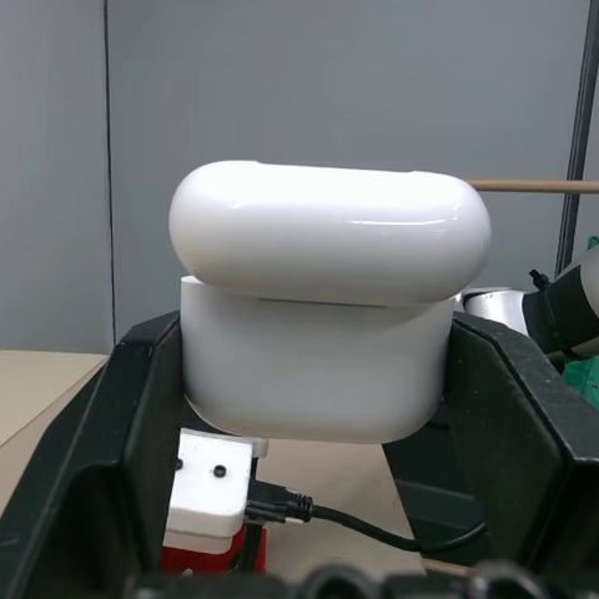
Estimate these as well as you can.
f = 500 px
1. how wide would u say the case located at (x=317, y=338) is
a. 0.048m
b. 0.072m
a
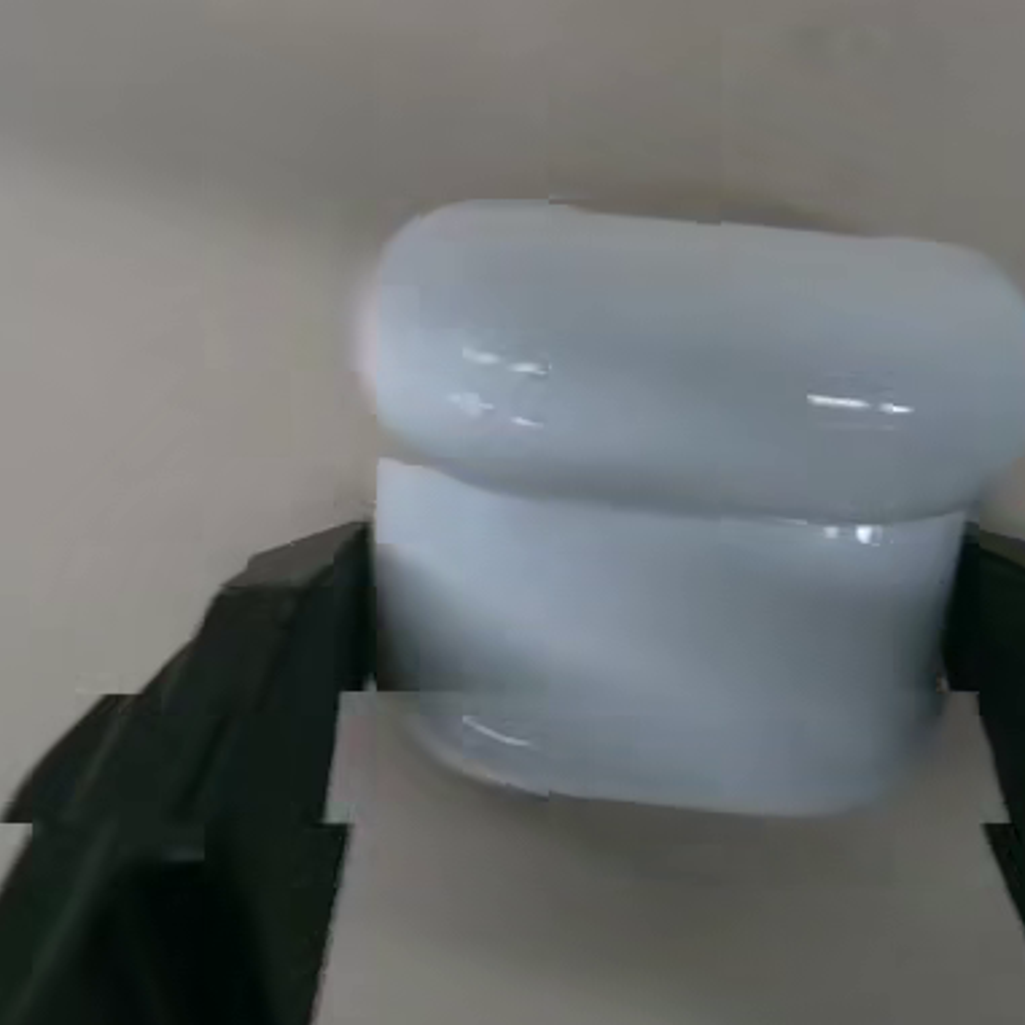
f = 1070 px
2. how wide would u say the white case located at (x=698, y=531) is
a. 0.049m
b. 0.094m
a
